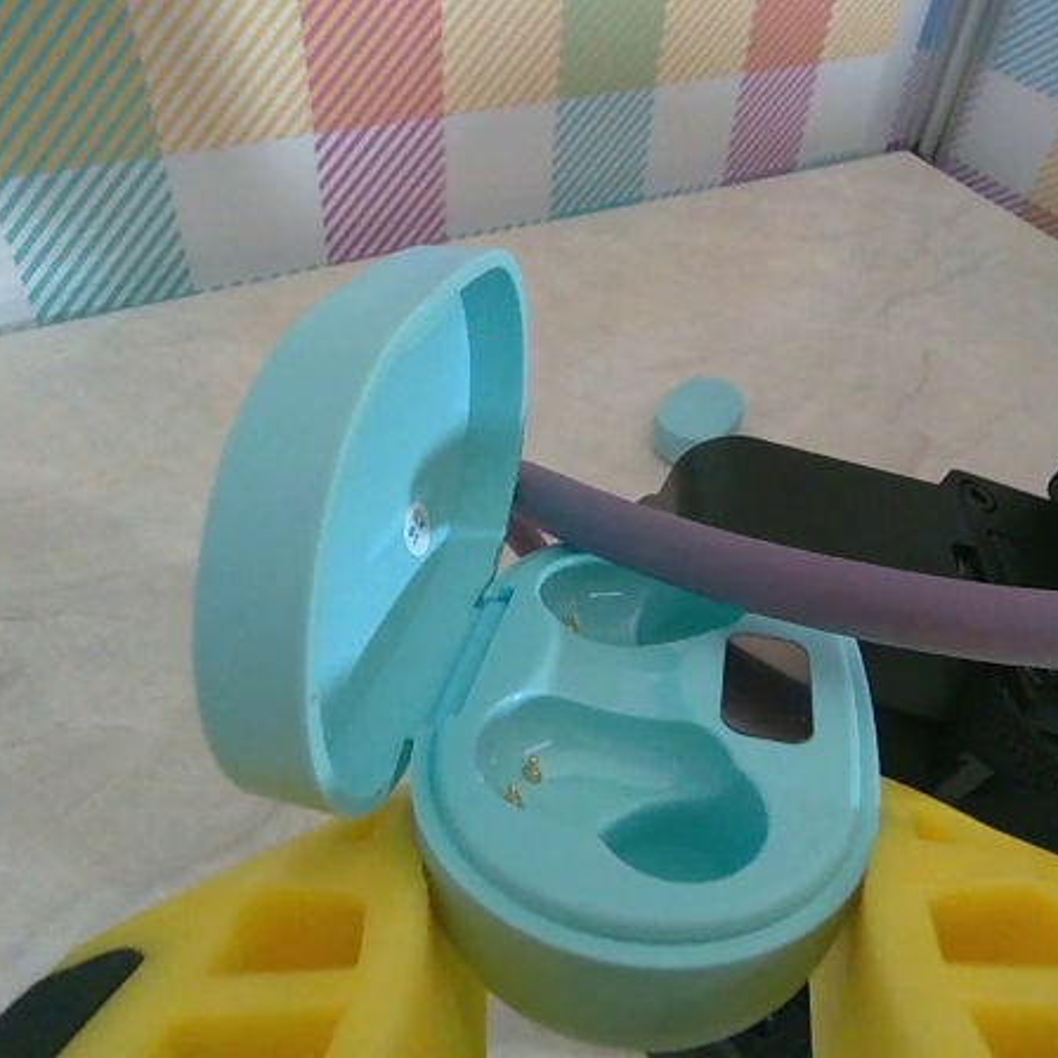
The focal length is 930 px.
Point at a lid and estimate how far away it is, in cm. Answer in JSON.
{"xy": [426, 397], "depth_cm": 9.5}
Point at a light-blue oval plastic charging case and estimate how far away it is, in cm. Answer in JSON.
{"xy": [615, 775], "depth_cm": 8.0}
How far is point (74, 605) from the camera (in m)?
0.391
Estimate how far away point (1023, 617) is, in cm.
8.8
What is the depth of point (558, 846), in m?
0.067
